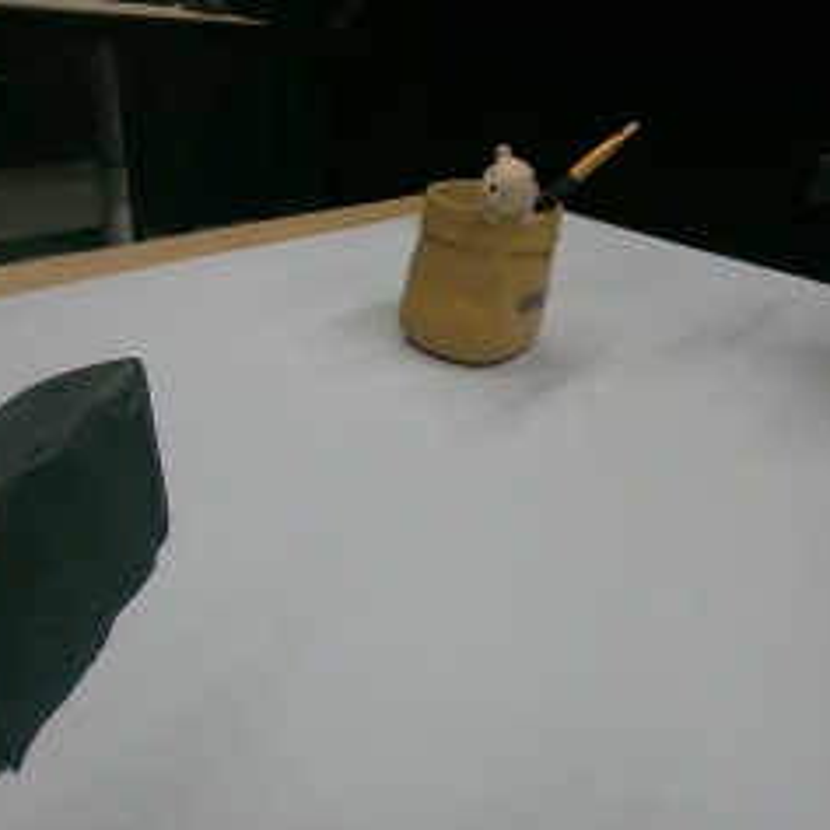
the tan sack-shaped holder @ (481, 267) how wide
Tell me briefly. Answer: From the image, the width of the tan sack-shaped holder @ (481, 267) is estimated at 7.0 cm.
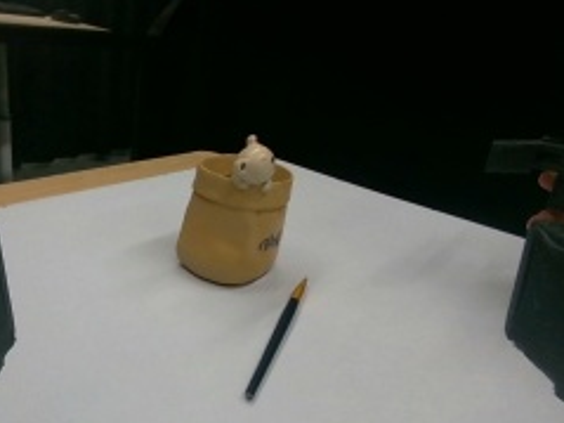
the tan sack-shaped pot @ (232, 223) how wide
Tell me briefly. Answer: From the image, the width of the tan sack-shaped pot @ (232, 223) is estimated at 7.1 cm.
